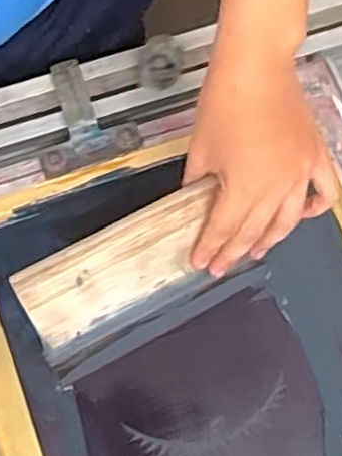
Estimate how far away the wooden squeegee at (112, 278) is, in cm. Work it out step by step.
Opposite edges: (13, 292), (216, 187)
True span ≈ 16.5 cm
Span in the image = sqrt((216 - 13)^2 + (292 - 187)^2) = 229 px
Focal length ≈ 690 px
Depth = focal length * true span / span in the image = 690 * 16.5 / 229 = 49.7 cm
